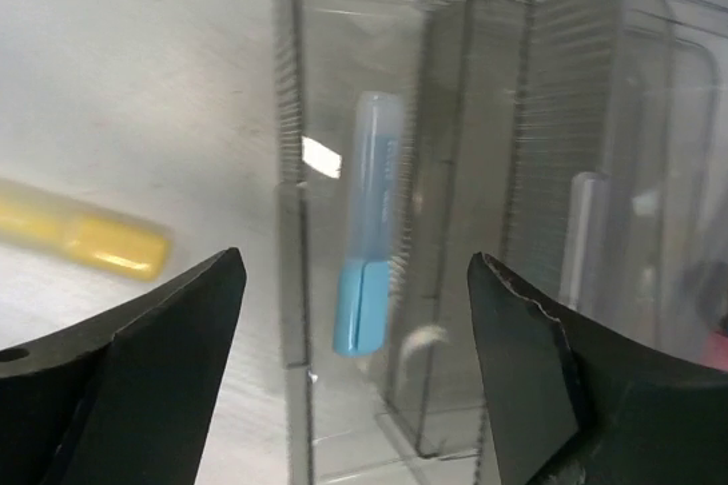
- Is the yellow highlighter seen at (19, 214) less or more of a hazard to an arm working on the left side of the view than to one on the right?
(A) less
(B) more
- B
- In a left-right mirrored copy of this photo, which side shows the yellow highlighter seen at (19, 214), left or right?
(A) left
(B) right
- B
